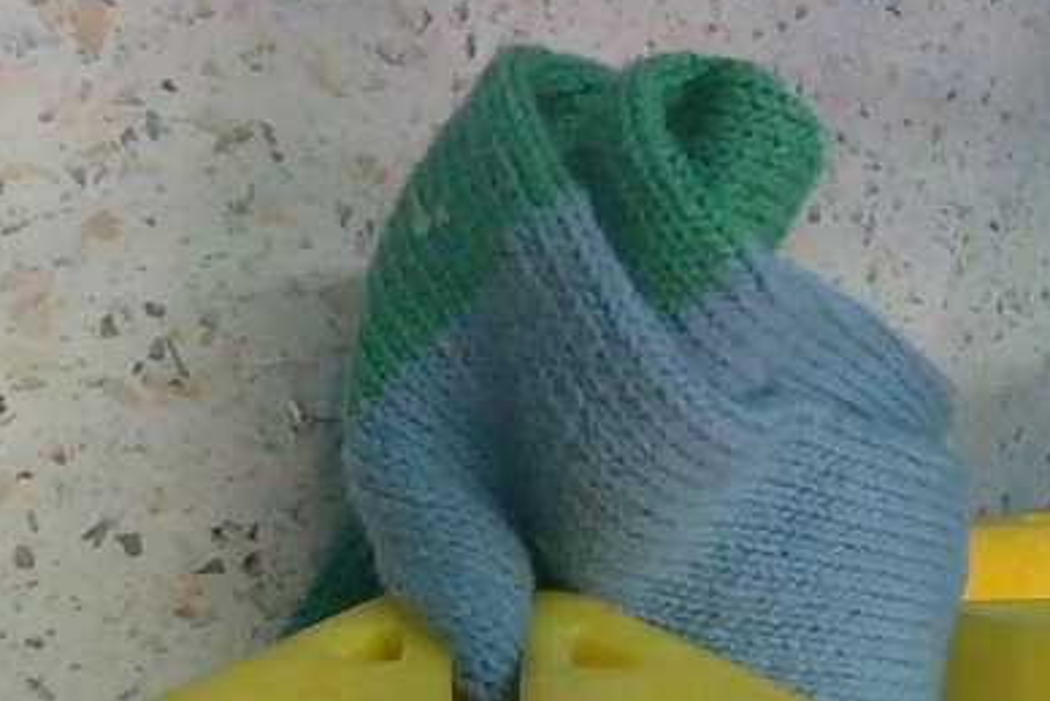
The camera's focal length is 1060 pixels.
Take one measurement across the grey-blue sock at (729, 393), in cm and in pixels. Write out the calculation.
Real size ≈ 5.3 cm
Opposite edges: (354, 360), (949, 413)
Size in the image = √((949 - 354)² + (413 - 360)²) = 597 px
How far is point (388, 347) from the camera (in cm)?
8.6
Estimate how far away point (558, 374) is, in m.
0.08
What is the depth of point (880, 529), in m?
0.09
